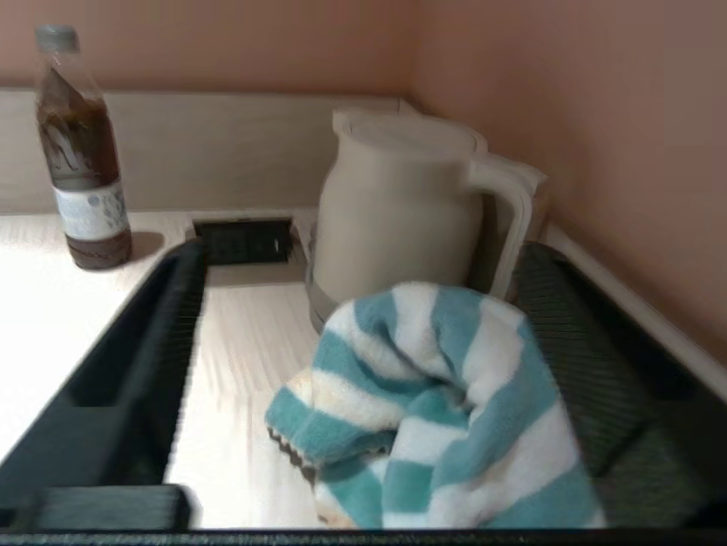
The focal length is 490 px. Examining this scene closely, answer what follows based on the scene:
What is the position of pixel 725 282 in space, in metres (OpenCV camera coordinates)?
(0.184, 0.005, 0.259)

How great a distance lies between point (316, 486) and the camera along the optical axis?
12.42 inches

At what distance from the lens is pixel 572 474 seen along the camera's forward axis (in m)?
0.272

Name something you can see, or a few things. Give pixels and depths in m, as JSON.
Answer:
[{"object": "cloth", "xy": [438, 403], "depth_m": 0.316}]

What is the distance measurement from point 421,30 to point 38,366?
0.534 metres

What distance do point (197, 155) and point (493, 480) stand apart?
49.1 centimetres

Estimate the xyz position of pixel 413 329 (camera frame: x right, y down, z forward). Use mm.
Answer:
(30, 35, 304)

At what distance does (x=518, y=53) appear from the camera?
15.97 inches

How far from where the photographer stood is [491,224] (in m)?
0.395

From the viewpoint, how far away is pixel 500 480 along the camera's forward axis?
268 millimetres

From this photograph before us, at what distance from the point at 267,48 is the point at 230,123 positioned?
9.6 cm

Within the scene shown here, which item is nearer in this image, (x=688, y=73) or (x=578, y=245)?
(x=688, y=73)

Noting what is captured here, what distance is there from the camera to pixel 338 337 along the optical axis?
0.339m

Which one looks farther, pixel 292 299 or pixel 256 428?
pixel 292 299

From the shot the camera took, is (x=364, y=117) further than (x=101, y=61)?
No

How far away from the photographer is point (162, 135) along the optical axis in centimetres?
56.0

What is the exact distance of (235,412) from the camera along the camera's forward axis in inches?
14.46

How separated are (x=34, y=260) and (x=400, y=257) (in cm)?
39.9
